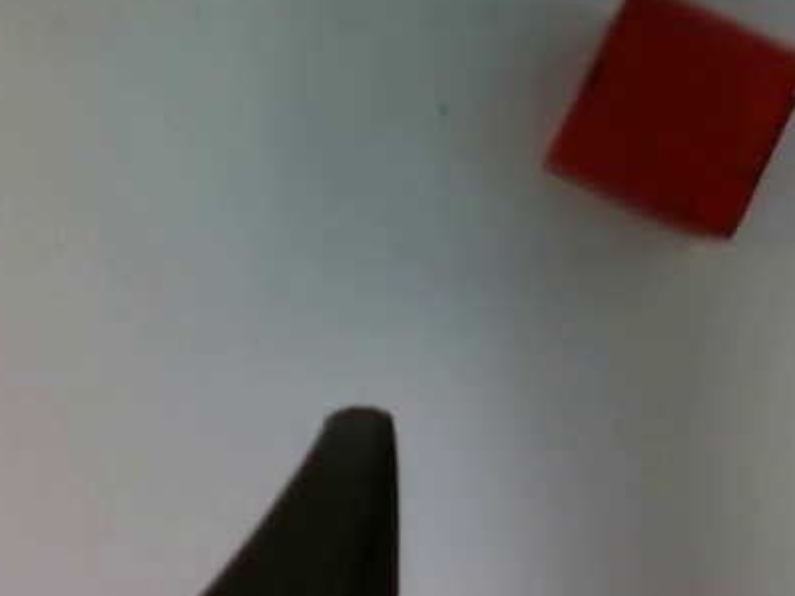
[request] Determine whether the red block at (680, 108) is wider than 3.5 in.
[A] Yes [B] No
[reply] B
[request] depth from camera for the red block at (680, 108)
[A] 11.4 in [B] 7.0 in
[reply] A
